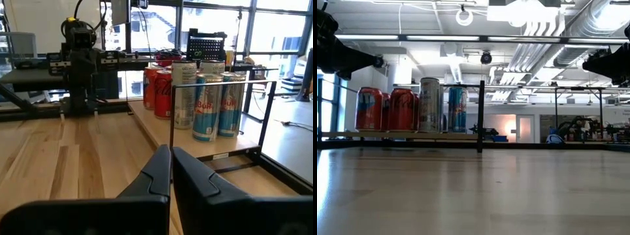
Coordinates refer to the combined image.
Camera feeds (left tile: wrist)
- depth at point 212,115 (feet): 1.4
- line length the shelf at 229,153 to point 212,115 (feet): 0.3
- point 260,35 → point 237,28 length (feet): 2.1
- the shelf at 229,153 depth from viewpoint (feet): 1.3
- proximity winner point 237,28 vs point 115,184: point 115,184
